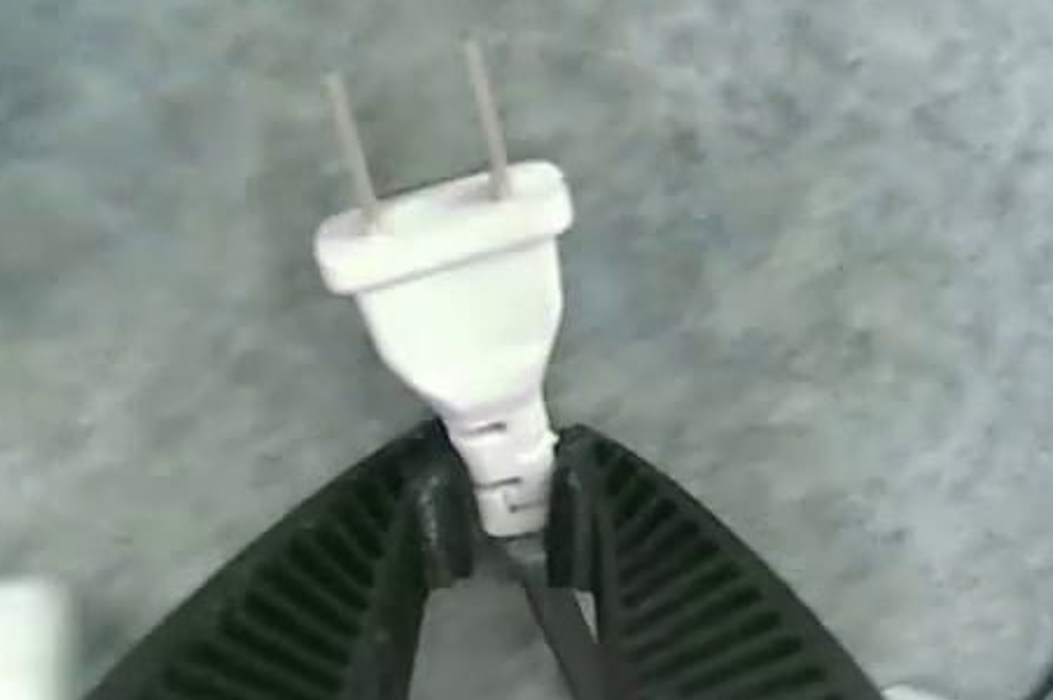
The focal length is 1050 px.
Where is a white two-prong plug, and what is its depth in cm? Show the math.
Location: (451, 278)
Edge pixels: (322, 278), (562, 297)
Size in the image = sqrt((562 - 322)^2 + (297 - 278)^2) = 241 px
Physical size ≈ 2.2 cm
Depth = focal length * physical size / size in the image = 1050 * 2.2 / 241 = 9.6 cm
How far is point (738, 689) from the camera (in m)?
0.09
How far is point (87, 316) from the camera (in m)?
0.10
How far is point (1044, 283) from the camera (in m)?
0.14
